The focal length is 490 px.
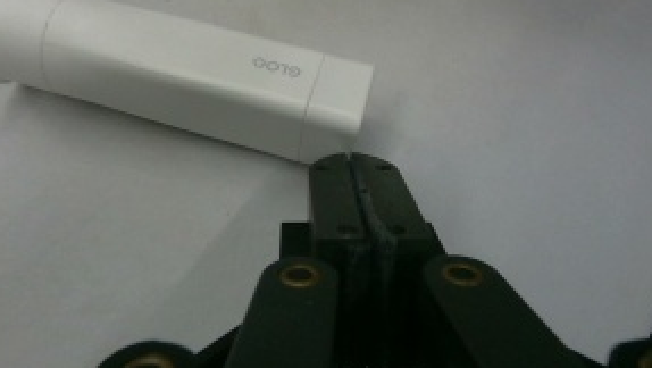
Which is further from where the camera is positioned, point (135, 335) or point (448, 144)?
point (448, 144)

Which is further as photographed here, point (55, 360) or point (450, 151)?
point (450, 151)

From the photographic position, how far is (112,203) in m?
0.112

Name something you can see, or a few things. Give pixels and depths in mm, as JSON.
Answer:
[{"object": "white tube", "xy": [169, 78], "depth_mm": 100}]

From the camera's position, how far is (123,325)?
0.102 metres

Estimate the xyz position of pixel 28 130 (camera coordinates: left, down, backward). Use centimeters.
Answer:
(7.3, -1.3, -11.7)

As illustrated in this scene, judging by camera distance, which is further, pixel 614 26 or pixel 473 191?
pixel 614 26

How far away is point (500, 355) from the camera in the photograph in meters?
0.056

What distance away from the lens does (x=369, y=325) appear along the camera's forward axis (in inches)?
3.03

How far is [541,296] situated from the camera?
110 millimetres

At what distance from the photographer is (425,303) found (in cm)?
6.9

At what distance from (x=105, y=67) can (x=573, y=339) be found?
0.376ft

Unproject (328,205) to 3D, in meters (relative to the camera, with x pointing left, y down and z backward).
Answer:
(0.000, 0.003, -0.082)

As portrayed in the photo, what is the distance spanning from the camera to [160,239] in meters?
0.109

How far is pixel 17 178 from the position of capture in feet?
0.368

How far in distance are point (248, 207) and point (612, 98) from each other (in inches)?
3.89

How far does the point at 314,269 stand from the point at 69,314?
0.206ft
